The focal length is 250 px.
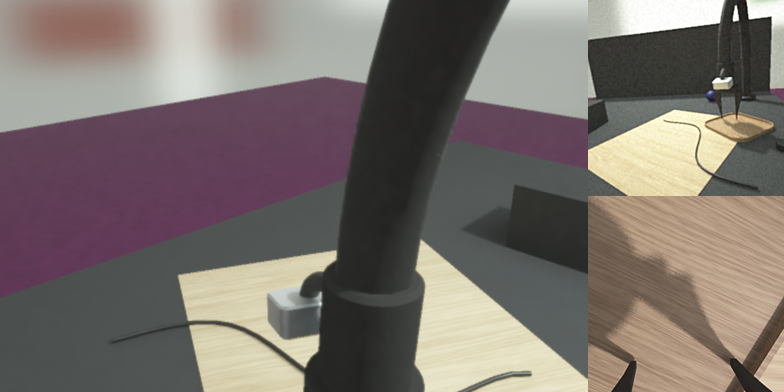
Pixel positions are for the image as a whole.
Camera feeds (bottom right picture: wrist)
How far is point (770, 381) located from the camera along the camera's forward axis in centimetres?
14.5

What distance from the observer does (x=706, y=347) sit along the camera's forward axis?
0.137m

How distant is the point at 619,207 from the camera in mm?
122

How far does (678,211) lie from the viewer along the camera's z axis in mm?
123

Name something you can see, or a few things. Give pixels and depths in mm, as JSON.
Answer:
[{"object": "tray", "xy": [629, 281], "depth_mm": 128}]

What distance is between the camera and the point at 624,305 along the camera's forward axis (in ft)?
0.428

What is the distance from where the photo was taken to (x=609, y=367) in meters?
0.136
